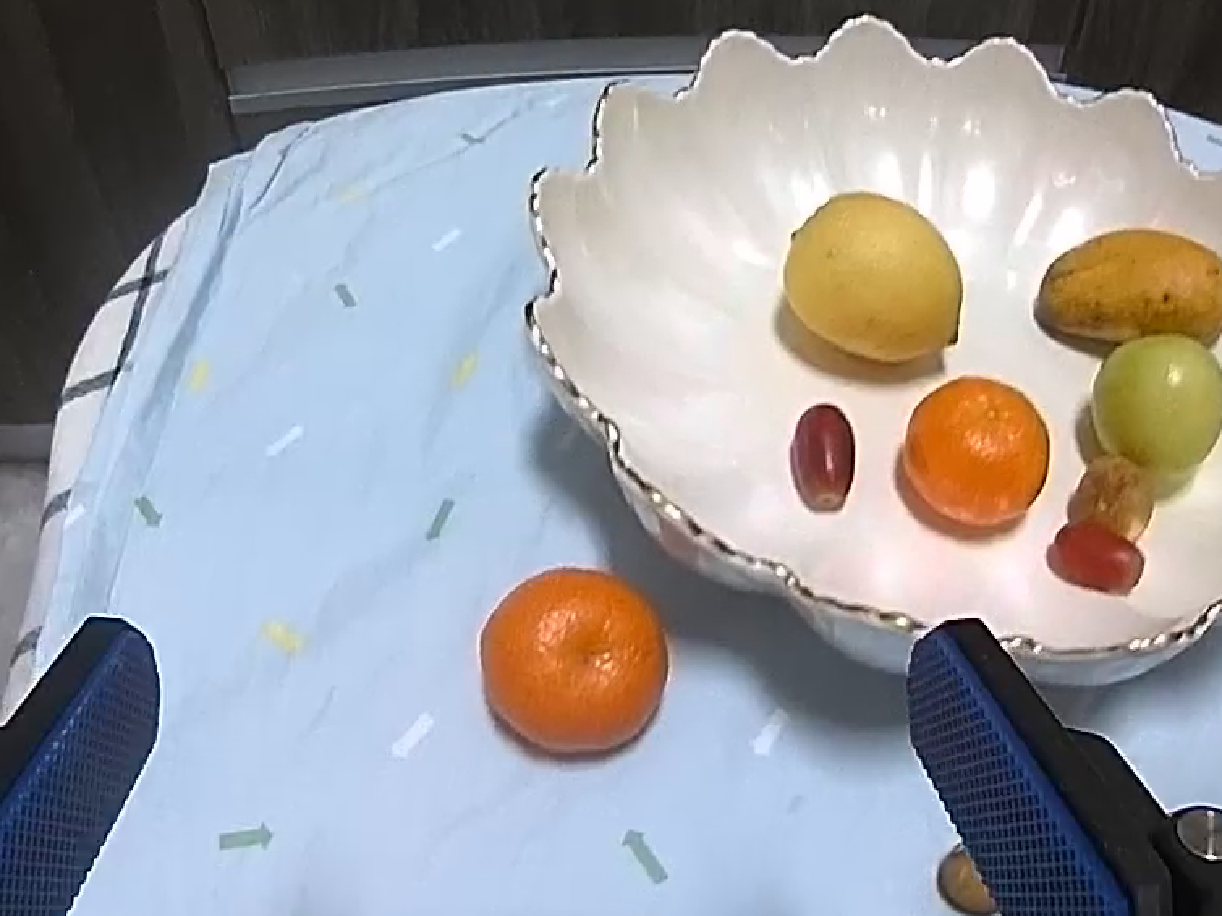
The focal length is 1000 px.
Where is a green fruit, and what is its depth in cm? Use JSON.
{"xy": [1161, 400], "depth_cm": 26.6}
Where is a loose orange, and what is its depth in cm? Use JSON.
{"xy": [573, 662], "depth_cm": 23.3}
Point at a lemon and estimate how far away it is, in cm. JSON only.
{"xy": [873, 277], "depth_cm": 30.4}
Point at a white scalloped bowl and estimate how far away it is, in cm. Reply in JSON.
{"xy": [675, 290], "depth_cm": 35.2}
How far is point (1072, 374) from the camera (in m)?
0.328
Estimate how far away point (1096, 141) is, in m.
0.354
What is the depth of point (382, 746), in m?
0.250
